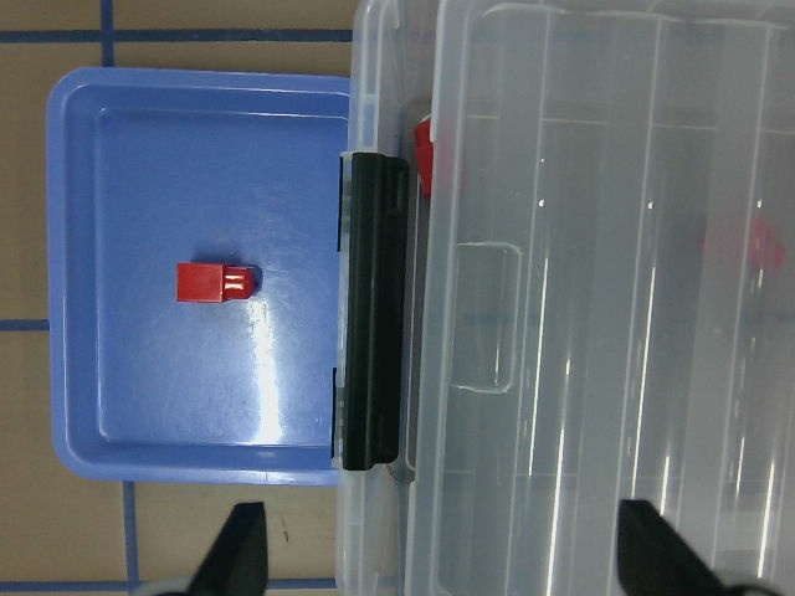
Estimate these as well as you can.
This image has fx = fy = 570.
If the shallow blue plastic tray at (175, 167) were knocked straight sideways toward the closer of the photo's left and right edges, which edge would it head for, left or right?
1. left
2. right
1. left
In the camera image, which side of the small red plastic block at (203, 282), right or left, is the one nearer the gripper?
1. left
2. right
2. right
